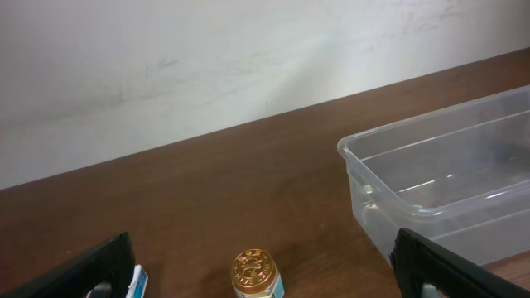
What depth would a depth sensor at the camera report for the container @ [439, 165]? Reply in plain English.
Its depth is about 338 millimeters.

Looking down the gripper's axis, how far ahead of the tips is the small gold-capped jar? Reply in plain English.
Still 77 millimeters.

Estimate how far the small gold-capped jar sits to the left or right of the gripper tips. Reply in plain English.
From here, 7 millimeters left.

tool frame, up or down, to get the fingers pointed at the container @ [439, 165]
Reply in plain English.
Move the gripper down.

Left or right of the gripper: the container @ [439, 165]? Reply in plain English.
Right, judging by the image.

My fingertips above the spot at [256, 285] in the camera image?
Yes.

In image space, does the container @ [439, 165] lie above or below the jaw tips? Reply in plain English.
In the picture, the container @ [439, 165] is above the jaw tips.

